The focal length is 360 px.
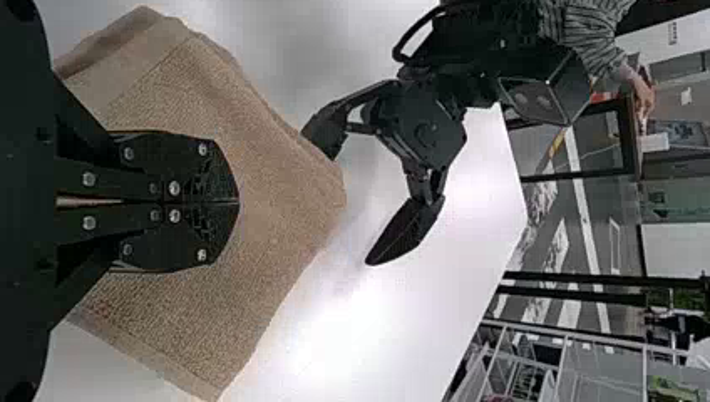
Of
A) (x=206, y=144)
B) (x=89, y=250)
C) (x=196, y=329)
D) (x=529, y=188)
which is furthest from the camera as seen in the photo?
(x=529, y=188)

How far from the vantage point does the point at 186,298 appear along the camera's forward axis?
196mm

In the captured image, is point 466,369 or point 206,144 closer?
point 206,144

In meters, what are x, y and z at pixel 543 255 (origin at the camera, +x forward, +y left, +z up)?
(3.646, -1.842, -0.564)

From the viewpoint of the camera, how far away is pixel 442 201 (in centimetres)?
36.5

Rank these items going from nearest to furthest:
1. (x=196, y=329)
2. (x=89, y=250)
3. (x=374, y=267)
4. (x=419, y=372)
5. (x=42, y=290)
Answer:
1. (x=42, y=290)
2. (x=89, y=250)
3. (x=196, y=329)
4. (x=374, y=267)
5. (x=419, y=372)

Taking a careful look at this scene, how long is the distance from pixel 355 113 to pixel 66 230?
1.076 feet

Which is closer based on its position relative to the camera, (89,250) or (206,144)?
(89,250)

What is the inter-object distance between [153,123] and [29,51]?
0.385 feet

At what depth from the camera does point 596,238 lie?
227.38 inches

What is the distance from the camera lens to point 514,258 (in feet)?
9.956

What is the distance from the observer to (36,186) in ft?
0.292

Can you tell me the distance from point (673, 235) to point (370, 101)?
9.715m

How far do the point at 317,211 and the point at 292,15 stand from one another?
20.4 centimetres

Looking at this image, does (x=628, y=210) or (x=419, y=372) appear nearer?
(x=419, y=372)

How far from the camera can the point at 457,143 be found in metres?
0.325

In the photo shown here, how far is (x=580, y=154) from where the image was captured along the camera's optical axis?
16.370 feet

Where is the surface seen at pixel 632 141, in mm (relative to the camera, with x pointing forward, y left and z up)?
(1527, -1151, 246)

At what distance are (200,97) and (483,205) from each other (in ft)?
1.712

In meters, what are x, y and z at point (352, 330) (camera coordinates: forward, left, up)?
(0.371, 0.008, -0.134)

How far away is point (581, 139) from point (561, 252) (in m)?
1.788

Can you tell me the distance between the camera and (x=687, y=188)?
24.824 ft

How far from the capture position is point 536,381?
6.852ft
